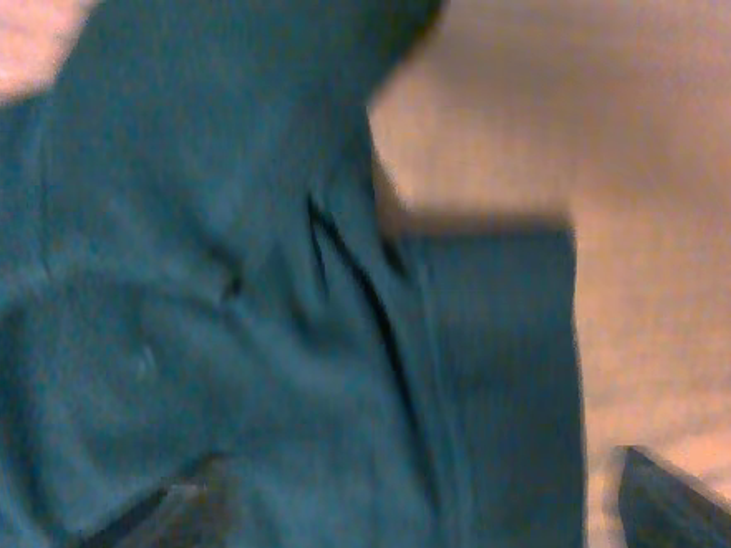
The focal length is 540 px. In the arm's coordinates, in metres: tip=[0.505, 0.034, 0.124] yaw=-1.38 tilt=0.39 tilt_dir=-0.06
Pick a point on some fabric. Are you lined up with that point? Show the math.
Fabric: pixel (164, 308)
Going straight down, the gripper lands at: (389, 364)
Gap right in the picture ≈ -0.089 m
Gap up in the picture ≈ 0.022 m
Picture right, in the arm's axes = (cos(yaw), sin(yaw)) = (cos(-1.38), sin(-1.38)) = (0.190, -0.982)
Picture up, in the arm's axes = (-sin(yaw), cos(yaw)) = (0.982, 0.190)
Move = gap right × picture right + gap up × picture up = -0.089 × (0.190, -0.982) + 0.022 × (0.982, 0.190) = (0.005, 0.092) m
New position = tip + move = (0.505, 0.034) + (0.005, 0.092) = (0.510, 0.126) m
Length of the move = √(0.005² + 0.092²) = 0.092 m
Lined up (within 0.02 m)? 0.092 ≥ 0.02, so no
